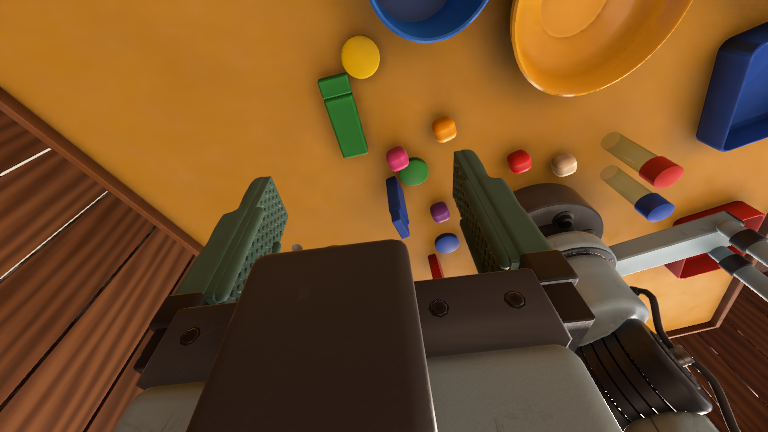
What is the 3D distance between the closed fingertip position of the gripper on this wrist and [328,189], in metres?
0.22

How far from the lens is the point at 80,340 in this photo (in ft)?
2.59

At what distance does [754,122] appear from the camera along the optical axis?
13.16 inches

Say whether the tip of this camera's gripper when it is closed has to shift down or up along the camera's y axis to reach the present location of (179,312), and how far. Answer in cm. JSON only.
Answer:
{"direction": "down", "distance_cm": 4.2}

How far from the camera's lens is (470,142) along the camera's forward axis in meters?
0.34

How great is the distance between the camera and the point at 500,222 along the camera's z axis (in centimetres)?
10.2

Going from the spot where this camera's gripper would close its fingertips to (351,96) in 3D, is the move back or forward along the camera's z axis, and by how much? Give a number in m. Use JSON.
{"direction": "forward", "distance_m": 0.129}

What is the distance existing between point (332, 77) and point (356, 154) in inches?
3.25

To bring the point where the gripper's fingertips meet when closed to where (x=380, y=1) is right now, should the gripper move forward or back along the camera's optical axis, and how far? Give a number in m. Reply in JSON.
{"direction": "forward", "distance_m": 0.088}

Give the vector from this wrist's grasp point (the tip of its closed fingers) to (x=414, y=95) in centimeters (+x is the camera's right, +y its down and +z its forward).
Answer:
(4.2, -11.0, 14.5)

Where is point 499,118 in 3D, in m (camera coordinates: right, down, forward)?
(0.130, -0.110, 0.323)

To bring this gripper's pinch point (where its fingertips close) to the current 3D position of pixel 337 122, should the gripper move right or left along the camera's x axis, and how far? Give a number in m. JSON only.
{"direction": "left", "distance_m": 0.039}

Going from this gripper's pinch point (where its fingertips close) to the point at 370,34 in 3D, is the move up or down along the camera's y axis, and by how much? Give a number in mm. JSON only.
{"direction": "up", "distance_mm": 151}

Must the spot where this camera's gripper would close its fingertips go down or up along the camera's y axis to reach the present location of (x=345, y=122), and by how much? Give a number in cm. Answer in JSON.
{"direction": "up", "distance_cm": 8.2}

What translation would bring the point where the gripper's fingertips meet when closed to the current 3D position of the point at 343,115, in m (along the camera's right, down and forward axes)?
(-0.032, -0.087, 0.140)

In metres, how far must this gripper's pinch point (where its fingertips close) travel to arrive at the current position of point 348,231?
0.27

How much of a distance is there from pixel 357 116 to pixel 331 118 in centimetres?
2.7

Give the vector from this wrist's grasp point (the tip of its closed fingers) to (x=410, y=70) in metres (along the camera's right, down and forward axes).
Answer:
(0.036, -0.129, 0.129)

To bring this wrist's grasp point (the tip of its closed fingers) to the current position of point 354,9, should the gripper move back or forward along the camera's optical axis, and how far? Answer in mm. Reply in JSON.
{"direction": "forward", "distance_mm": 95}

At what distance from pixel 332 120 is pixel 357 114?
0.03m
